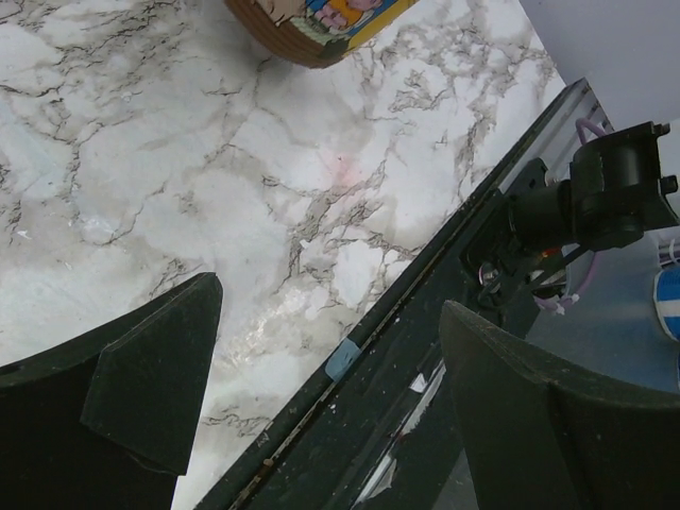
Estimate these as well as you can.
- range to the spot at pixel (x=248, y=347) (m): 0.27
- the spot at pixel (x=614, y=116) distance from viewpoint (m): 0.60
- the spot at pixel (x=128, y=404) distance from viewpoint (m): 0.08
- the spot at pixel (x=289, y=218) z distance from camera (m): 0.30
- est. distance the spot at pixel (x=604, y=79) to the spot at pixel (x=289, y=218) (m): 0.54
